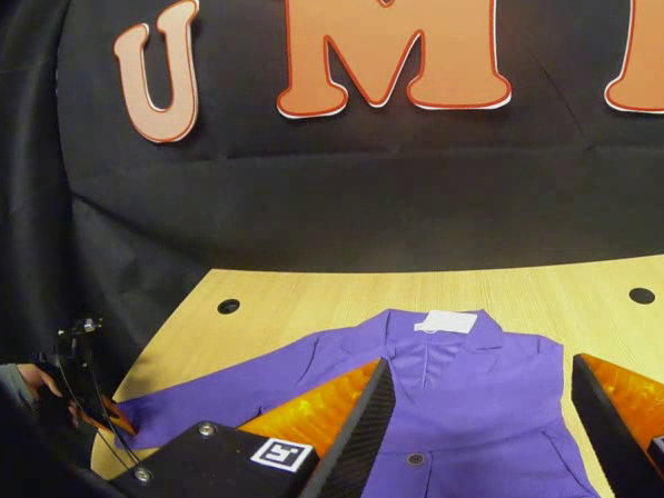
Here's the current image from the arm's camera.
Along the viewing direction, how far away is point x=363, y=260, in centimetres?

About 74.0 centimetres.

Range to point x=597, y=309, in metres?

About 0.499 metres.

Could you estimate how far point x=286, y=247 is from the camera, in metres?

About 0.759 metres.

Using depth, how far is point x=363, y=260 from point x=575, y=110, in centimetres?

About 51.5 centimetres.

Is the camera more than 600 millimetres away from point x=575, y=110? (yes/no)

No.

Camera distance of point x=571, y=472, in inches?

About 10.4 inches.

